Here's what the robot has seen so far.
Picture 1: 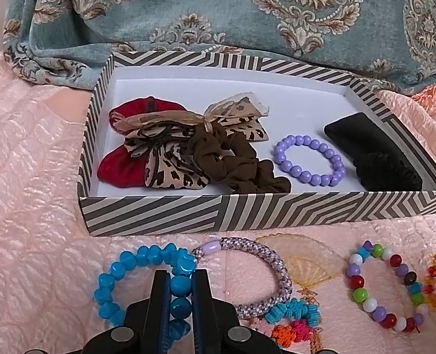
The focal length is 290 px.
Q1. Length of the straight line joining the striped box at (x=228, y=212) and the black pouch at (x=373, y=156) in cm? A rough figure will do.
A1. 15

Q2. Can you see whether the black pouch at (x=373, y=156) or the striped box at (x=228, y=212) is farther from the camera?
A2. black pouch

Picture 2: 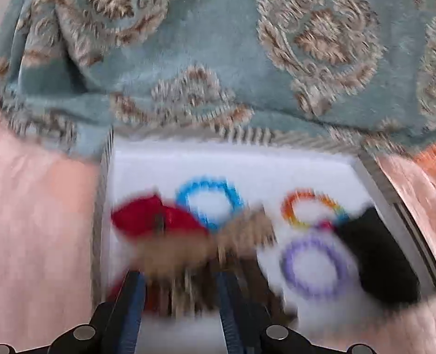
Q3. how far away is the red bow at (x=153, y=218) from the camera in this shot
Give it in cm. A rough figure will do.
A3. 22

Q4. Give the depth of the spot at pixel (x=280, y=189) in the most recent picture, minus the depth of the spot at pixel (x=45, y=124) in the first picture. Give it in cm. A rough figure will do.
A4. 7

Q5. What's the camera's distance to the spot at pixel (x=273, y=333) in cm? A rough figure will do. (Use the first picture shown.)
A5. 13

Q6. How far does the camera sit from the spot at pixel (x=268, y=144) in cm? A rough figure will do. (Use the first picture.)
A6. 26

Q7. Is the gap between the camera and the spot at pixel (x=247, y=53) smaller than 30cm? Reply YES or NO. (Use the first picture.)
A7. NO

